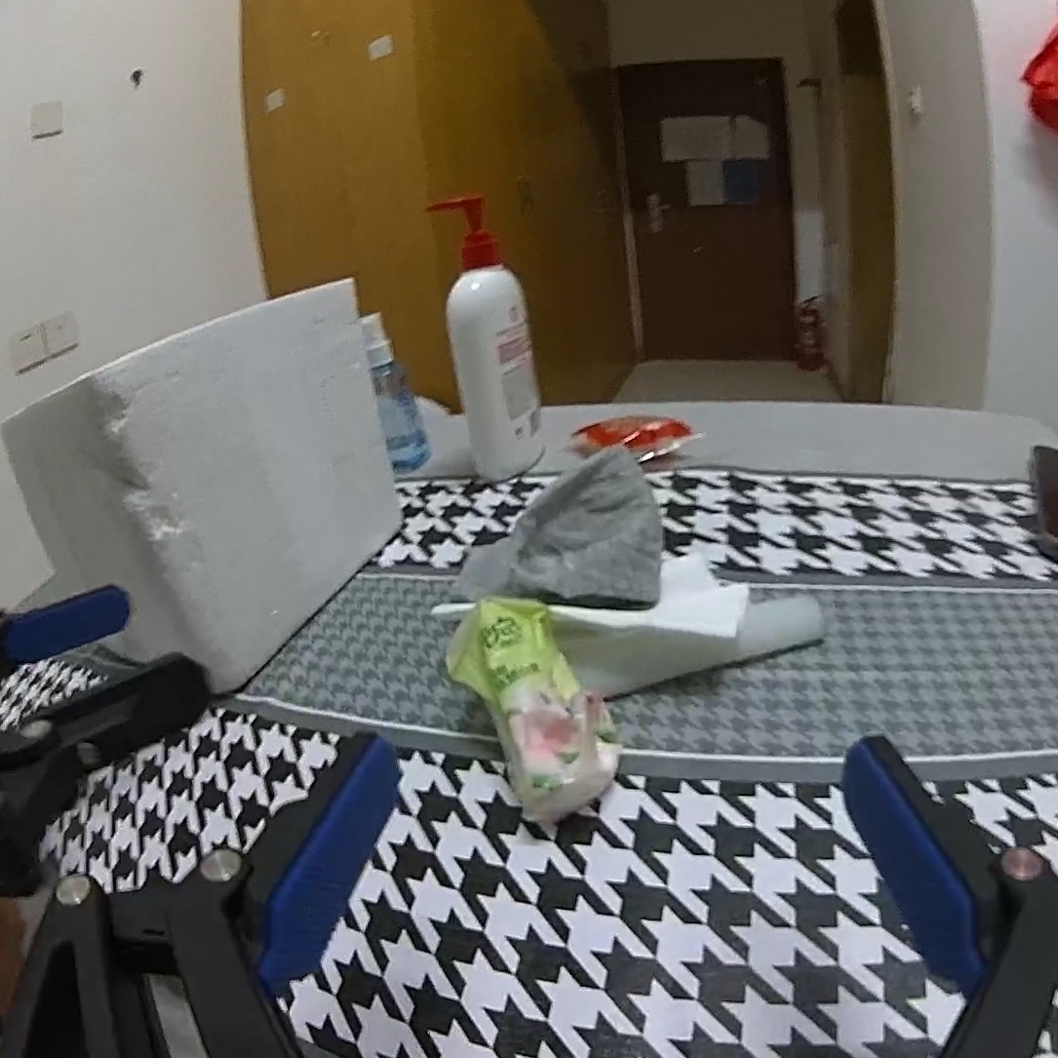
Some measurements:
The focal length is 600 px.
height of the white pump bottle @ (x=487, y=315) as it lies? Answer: 152 mm
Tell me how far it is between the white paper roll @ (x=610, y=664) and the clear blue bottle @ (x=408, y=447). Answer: 315 mm
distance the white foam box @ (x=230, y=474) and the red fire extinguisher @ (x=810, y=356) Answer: 3637 mm
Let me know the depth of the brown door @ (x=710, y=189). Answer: 3106 mm
